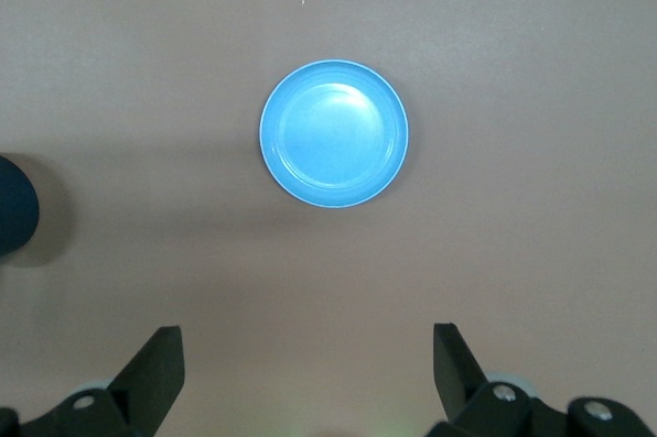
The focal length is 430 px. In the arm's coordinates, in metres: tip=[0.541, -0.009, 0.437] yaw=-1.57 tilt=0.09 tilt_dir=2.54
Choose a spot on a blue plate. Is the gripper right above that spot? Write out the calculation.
Blue plate: at (332, 120)
Where the gripper would land: (341, 160)
Offset right in the image ~ -0.012 m
Offset up in the image ~ 0.054 m
Image right, in the arm's axes = (cos(yaw), sin(yaw)) = (cos(-1.57), sin(-1.57)) = (0.001, -1.000)
Image up, in the arm's axes = (-sin(yaw), cos(yaw)) = (1.000, 0.001)
Move = offset right * image right + offset up * image up = -0.012 * (0.001, -1.000) + 0.054 * (1.000, 0.001) = (0.054, 0.012) m
New position = tip + move = (0.541, -0.009) + (0.054, 0.012) = (0.595, 0.003) m
Distance to move = sqrt(0.054**2 + 0.012**2) = 0.055 m
Lined up (within 0.02 m)? 0.055 >= 0.02, so no
